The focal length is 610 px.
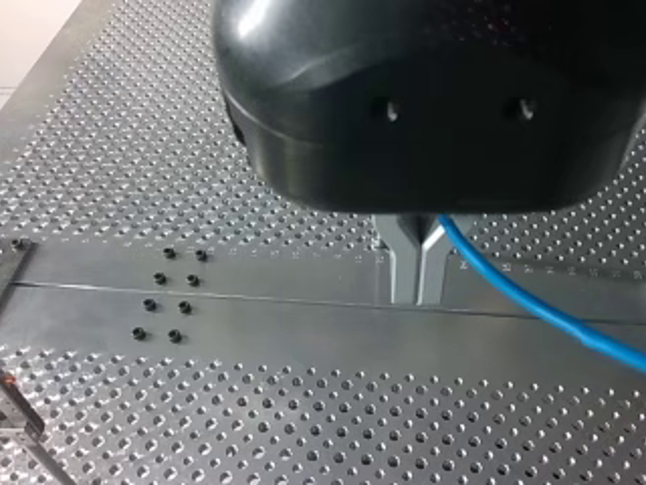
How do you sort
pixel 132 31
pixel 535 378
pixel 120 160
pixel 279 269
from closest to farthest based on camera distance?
pixel 535 378 → pixel 279 269 → pixel 120 160 → pixel 132 31

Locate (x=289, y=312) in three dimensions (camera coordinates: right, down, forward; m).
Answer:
(-0.029, 0.061, 0.539)

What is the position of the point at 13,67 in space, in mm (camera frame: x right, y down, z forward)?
(-891, -503, 1868)

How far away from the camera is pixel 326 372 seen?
497mm

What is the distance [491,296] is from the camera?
1.769ft

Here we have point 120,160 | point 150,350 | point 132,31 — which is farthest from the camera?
point 132,31

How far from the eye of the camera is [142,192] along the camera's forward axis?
64.8 cm

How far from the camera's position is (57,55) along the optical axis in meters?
0.824

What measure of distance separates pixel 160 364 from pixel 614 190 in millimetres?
476

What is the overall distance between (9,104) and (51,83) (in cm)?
5.5

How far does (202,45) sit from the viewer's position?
835mm

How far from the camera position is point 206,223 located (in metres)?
0.616

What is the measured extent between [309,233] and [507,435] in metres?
0.263

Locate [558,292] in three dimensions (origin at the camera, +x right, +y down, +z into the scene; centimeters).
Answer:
(21.2, 4.5, 54.0)

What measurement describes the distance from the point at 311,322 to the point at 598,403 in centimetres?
24.2

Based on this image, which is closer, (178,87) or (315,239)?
(315,239)

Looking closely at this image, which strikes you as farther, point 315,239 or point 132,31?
point 132,31

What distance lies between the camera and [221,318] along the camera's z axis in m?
0.538

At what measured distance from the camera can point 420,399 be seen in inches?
18.74

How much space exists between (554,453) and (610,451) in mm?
42

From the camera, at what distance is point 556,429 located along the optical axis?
1.487 ft

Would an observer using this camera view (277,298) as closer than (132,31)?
Yes

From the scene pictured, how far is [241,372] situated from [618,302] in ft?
1.098
